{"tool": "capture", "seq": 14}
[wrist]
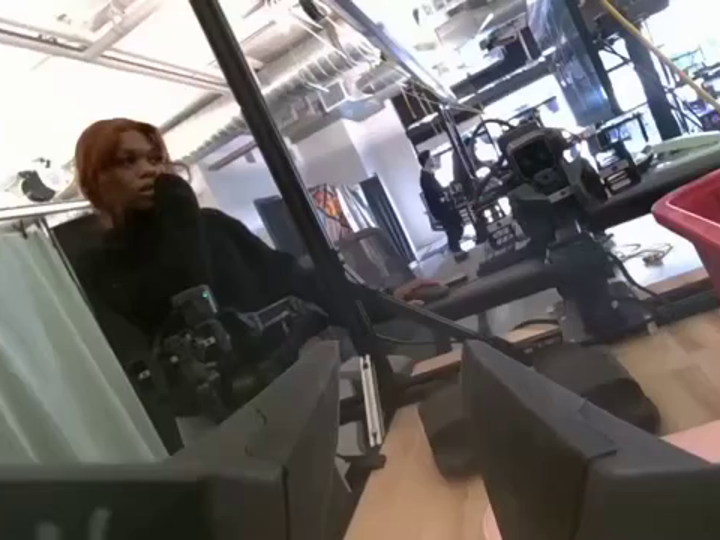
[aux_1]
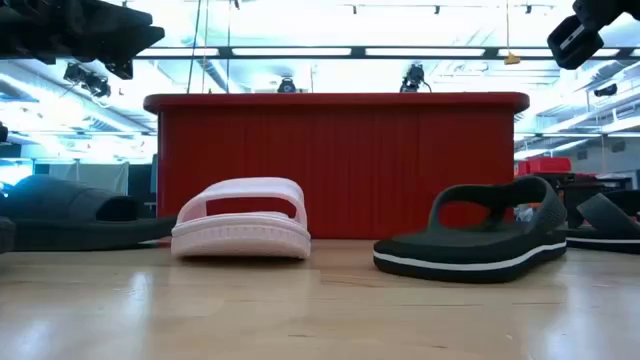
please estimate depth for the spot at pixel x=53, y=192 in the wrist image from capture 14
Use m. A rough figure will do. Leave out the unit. 4.7
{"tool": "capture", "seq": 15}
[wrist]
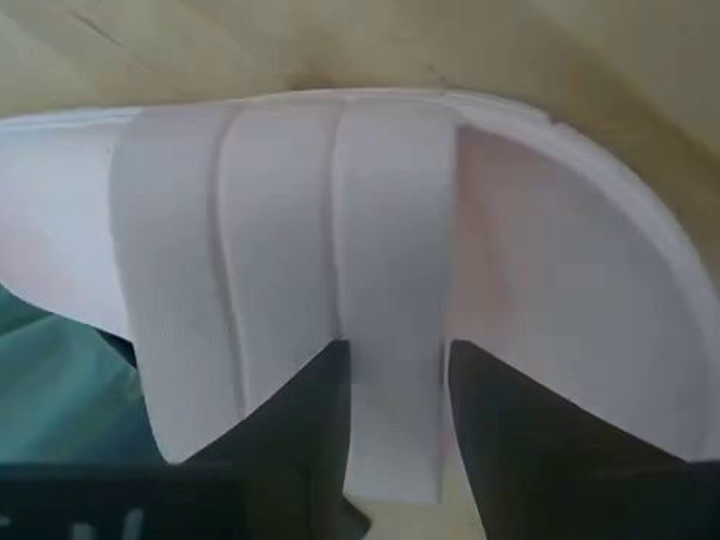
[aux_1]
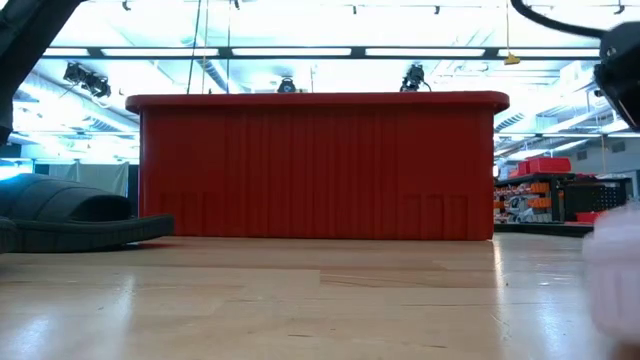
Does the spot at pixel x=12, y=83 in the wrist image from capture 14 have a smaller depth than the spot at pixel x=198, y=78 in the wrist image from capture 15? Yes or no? No.
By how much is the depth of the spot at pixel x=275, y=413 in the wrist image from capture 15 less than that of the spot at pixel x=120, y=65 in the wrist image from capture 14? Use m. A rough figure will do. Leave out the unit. 3.3
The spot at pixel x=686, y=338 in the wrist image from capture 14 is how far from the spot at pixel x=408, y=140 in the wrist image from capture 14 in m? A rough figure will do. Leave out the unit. 4.9
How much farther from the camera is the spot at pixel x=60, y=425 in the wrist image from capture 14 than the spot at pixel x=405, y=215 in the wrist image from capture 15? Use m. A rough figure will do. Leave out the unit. 1.8
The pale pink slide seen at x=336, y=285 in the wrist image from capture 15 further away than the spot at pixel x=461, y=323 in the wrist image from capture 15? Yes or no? No.
